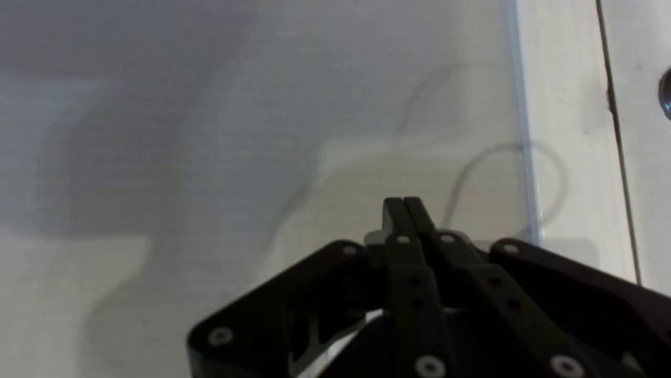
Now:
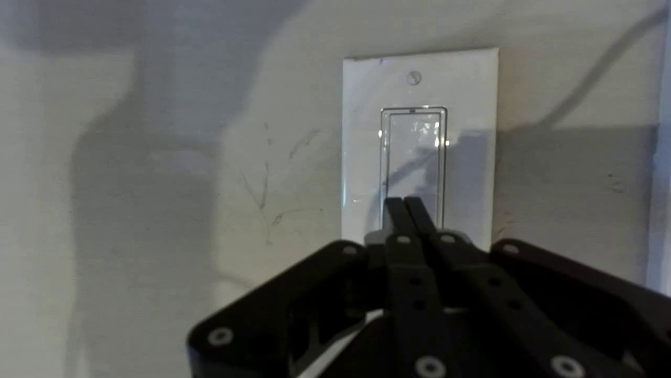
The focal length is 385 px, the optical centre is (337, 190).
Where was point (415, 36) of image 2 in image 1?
hidden
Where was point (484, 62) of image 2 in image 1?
hidden
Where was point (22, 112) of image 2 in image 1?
[14, 291]
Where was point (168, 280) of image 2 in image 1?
out of view
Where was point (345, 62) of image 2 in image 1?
hidden
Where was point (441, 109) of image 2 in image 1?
hidden
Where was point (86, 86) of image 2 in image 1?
[92, 270]
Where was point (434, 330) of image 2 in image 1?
on the gripper
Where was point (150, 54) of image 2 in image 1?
[162, 247]
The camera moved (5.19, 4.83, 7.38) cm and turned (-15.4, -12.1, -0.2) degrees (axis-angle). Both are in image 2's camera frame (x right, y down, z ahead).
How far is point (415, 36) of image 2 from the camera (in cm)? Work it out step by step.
In image 1: hidden, so can't triangulate
Depth by eye ≈ 19.9 cm
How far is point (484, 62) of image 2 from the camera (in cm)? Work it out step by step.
In image 1: hidden, so can't triangulate
Depth by eye ≈ 18.5 cm
